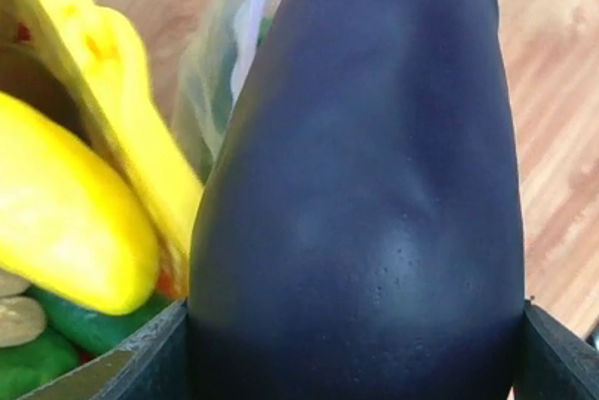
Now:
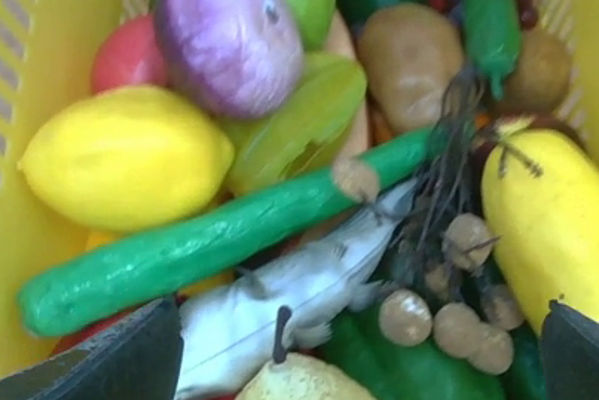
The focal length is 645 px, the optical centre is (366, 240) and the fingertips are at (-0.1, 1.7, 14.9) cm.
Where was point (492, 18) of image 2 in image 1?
out of view
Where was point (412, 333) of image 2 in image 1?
out of view
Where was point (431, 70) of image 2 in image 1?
out of view
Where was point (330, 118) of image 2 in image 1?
out of view
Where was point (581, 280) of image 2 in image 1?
[23, 225]
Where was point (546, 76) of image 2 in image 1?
out of view
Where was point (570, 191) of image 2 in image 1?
out of view
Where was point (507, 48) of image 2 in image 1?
out of view
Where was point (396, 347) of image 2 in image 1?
out of view
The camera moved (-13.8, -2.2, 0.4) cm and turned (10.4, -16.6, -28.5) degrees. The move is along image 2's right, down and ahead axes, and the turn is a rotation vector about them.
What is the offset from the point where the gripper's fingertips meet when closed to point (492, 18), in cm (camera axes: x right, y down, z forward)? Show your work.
In image 1: out of view, so can't triangulate
Depth by eye ≈ 36.2 cm
Right of the camera = (x - centre x) · depth / focal length = (492 - 366) · 36.2 / 645 = 7.1 cm
Down from the camera = (y - centre y) · depth / focal length = (18 - 240) · 36.2 / 645 = -12.5 cm
Offset = (right, down, depth) - fingertips = (7.1, -12.5, 36.2) - (-0.1, 1.7, 14.9) = (7.2, -14.2, 21.3) cm
Between the fingers? no
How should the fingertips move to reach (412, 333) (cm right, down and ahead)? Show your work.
In image 1: out of view, so can't triangulate
Depth by eye ≈ 27.0 cm
Right of the camera = (x - centre x) · depth / focal length = (412 - 366) · 27.0 / 645 = 1.9 cm
Down from the camera = (y - centre y) · depth / focal length = (333 - 240) · 27.0 / 645 = 3.9 cm
Offset = (right, down, depth) - fingertips = (1.9, 3.9, 27.0) - (-0.1, 1.7, 14.9) = (2.0, 2.2, 12.1) cm
Between the fingers? no
